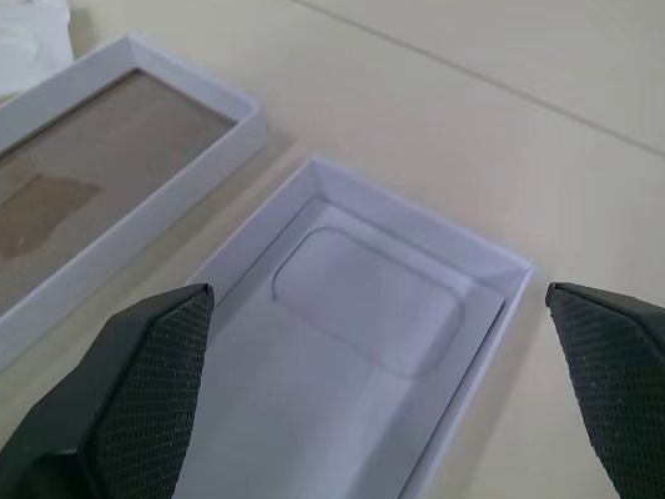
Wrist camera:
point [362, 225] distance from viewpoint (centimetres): 21.0
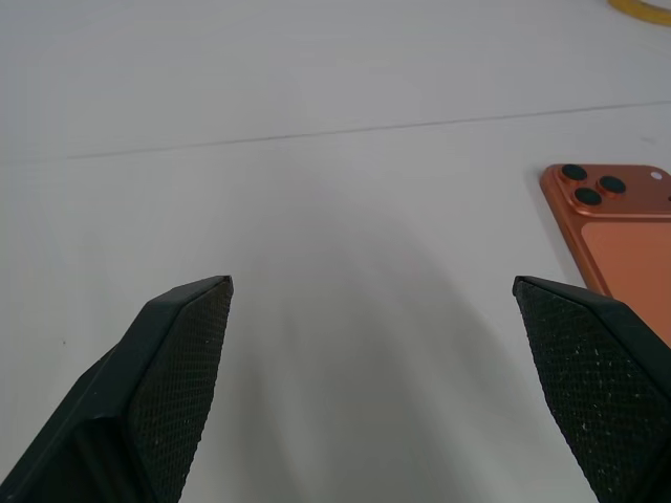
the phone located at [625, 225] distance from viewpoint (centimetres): 20.4
